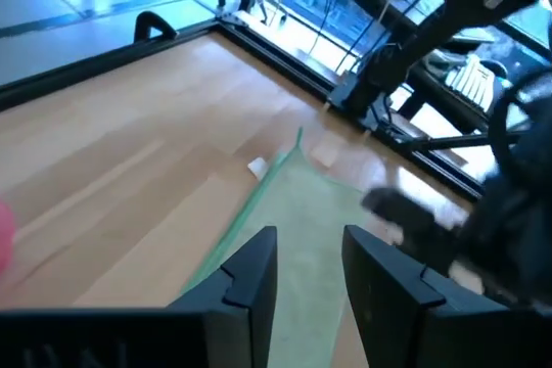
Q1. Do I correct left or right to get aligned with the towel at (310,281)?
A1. right

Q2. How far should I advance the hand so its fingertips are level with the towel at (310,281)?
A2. 26.7 centimetres

